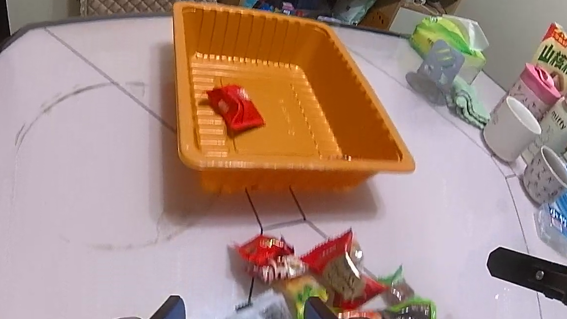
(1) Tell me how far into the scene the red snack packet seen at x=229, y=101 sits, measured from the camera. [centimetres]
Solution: 36.9 cm
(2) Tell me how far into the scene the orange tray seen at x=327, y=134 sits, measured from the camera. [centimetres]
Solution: 41.2 cm
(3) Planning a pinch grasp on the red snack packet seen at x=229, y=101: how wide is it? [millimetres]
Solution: 35 mm
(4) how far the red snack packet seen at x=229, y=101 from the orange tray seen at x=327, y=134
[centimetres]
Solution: 12.2 cm
